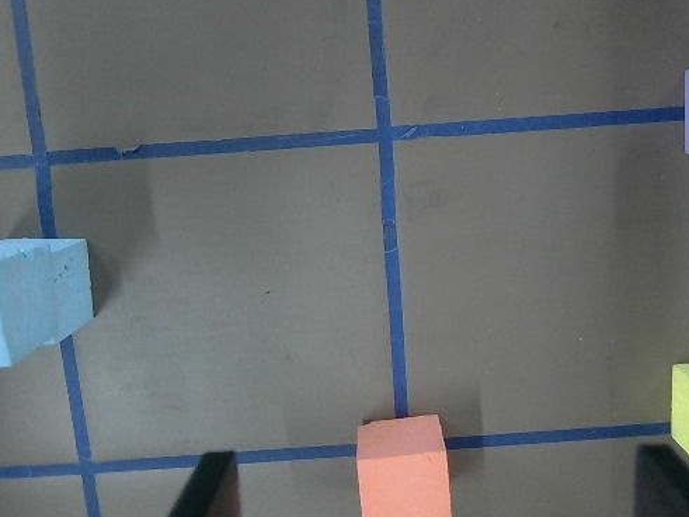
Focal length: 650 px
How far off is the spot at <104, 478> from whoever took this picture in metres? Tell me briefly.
I'd estimate 0.526 metres.
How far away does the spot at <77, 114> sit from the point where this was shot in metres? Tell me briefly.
Estimated at 0.466 metres.
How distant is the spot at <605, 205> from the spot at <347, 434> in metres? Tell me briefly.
My estimate is 0.258 metres.
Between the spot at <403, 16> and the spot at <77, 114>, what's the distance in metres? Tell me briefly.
Somewhere around 0.238 metres.
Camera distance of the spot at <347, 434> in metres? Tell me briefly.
Close to 0.508 metres.
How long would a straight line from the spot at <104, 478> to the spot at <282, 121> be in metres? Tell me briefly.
It's about 0.309 metres.
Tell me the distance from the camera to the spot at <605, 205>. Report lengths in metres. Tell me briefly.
Around 0.461 metres.
